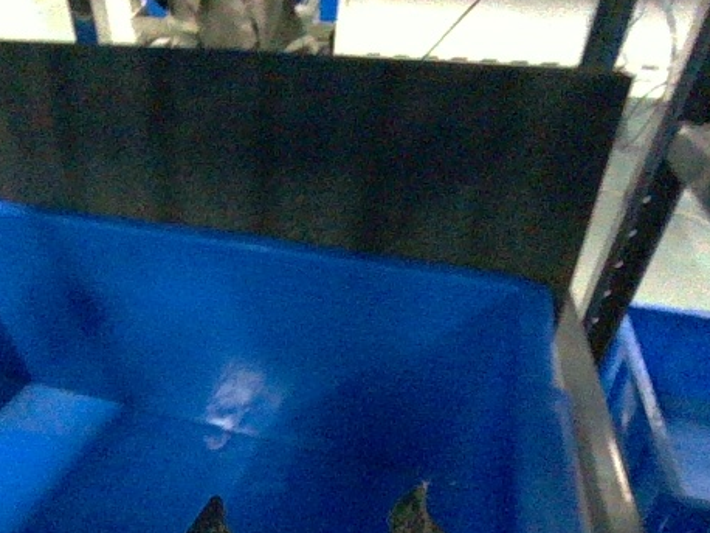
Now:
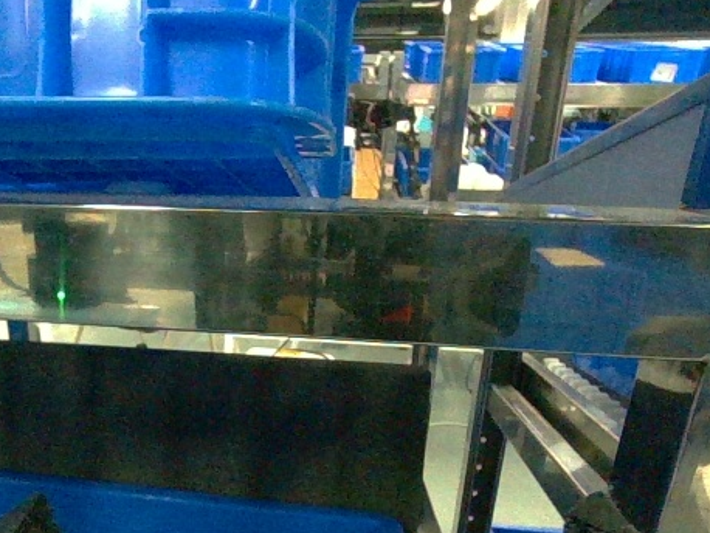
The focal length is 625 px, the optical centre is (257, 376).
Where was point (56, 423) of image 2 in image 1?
[120, 150]
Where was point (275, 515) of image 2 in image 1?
[384, 271]
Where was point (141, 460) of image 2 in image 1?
[223, 199]
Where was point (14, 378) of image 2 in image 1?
[66, 91]
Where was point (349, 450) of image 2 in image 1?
[492, 190]
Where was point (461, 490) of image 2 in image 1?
[601, 261]
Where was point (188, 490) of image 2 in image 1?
[278, 238]
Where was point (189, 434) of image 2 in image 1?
[282, 166]
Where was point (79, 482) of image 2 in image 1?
[151, 224]
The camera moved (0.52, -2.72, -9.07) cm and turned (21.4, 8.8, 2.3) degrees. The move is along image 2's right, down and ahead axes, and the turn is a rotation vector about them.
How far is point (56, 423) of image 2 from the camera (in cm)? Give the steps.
Match in image 1: (120, 150)
Lens distortion: small
With the camera's turn undone = (120, 150) rotated by (-21.4, -8.8, -2.3) degrees = (21, 396)
Shift in x = 21 − 56 = -35 px
Pixels from centre = 21 − 257 = -236 px
Depth = (focal length × move right − pixels from centre × move ahead) ÷ shift = (625 × 0.52 − (-236) × (-9.07)) ÷ (-35) = (325 − 2140.52) ÷ (-35) = -1815.52 ÷ (-35) = 51.9 cm
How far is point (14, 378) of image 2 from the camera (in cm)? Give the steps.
Match in image 1: (66, 91)
Lens distortion: small
With the camera's turn undone = (66, 91) rotated by (-21.4, -8.8, -2.3) degrees = (-29, 343)
Shift in x = -29 − 14 = -43 px
Pixels from centre = -29 − 257 = -286 px
Depth = (focal length × move right − pixels from centre × move ahead) ÷ shift = (625 × 0.52 − (-286) × (-9.07)) ÷ (-43) = (325 − 2594.02) ÷ (-43) = -2269.02 ÷ (-43) = 52.8 cm
